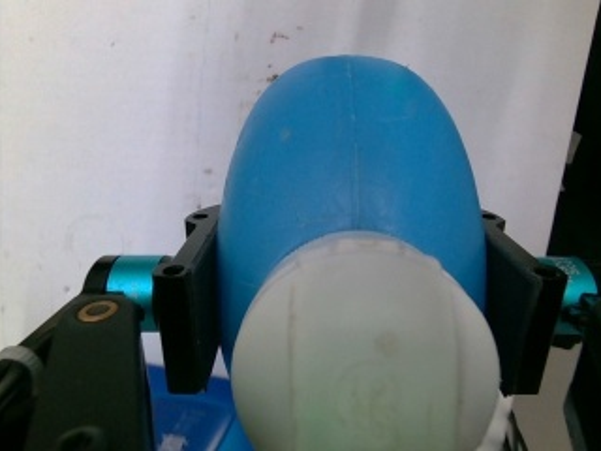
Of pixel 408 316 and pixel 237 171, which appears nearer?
pixel 408 316

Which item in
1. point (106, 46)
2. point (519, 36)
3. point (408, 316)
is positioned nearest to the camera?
point (408, 316)

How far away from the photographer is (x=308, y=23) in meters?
0.326

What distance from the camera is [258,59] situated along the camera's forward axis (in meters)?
0.332

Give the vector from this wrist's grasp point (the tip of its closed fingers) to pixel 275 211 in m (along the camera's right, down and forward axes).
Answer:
(-0.016, -0.009, -0.030)

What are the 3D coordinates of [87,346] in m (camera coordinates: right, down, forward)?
(-0.033, 0.019, 0.062)

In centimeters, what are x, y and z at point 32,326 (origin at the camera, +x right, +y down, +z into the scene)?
(-25.2, 9.5, 38.1)

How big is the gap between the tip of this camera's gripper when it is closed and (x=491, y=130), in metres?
0.269

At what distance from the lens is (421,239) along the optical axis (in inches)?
3.15

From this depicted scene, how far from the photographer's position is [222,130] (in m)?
0.342

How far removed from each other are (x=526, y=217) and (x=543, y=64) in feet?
0.396

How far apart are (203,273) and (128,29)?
0.331 meters

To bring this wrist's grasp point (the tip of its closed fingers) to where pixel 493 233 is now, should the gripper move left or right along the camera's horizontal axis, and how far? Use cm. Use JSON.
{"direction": "right", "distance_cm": 3.3}

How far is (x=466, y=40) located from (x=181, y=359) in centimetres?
33.2

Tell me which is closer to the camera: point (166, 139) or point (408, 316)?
point (408, 316)

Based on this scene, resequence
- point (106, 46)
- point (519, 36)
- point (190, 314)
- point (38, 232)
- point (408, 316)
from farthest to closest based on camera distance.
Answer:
1. point (38, 232)
2. point (106, 46)
3. point (519, 36)
4. point (190, 314)
5. point (408, 316)

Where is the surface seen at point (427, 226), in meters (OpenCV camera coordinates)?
(0.025, 0.000, 0.081)

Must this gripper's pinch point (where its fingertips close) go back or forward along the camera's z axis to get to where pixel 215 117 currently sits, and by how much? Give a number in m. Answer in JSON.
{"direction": "forward", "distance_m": 0.228}

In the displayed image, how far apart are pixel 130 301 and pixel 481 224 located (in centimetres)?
7.7

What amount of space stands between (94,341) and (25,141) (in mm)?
373

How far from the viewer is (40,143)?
35.6cm

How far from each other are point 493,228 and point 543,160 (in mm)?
278

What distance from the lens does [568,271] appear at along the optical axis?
3.32 inches

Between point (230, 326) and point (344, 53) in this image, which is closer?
point (230, 326)

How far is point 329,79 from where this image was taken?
0.094 m

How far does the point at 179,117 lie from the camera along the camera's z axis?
0.343 m

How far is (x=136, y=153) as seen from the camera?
350mm
